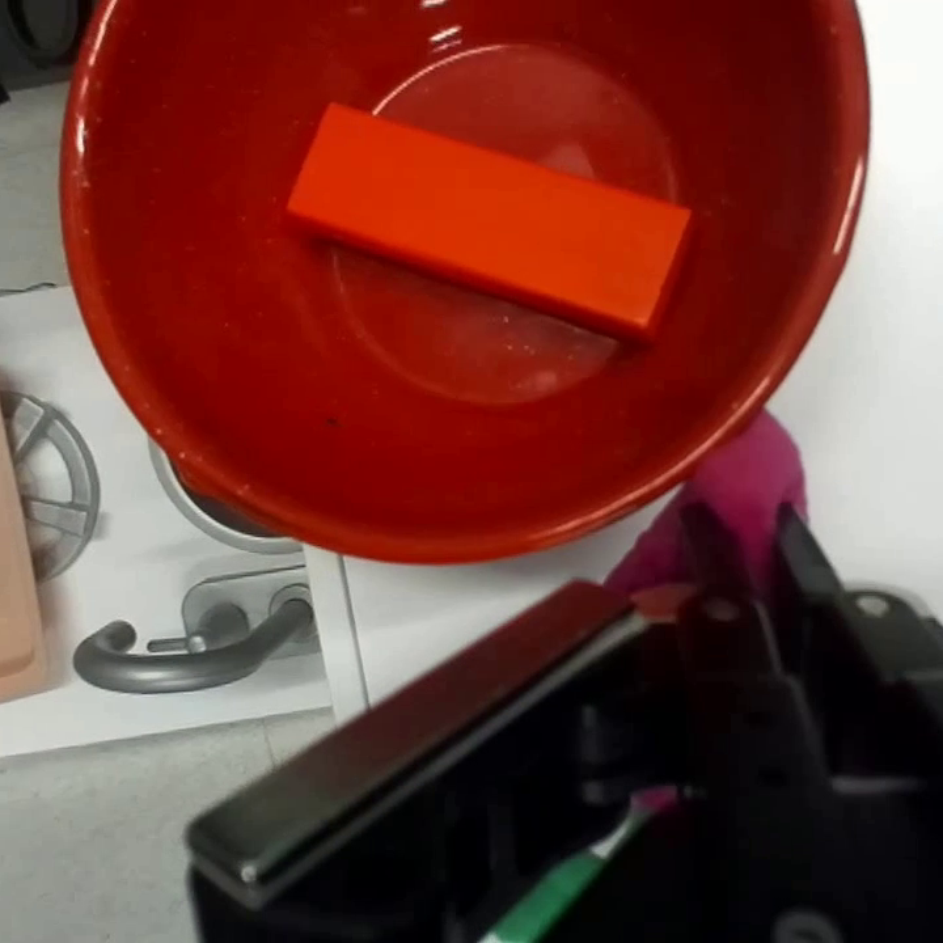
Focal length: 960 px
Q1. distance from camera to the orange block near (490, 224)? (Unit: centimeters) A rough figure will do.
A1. 22 centimeters from the camera.

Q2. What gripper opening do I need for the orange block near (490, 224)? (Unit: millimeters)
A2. Just about 30 millimeters.

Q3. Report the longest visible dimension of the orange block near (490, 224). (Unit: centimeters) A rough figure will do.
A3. 9 centimeters or so.

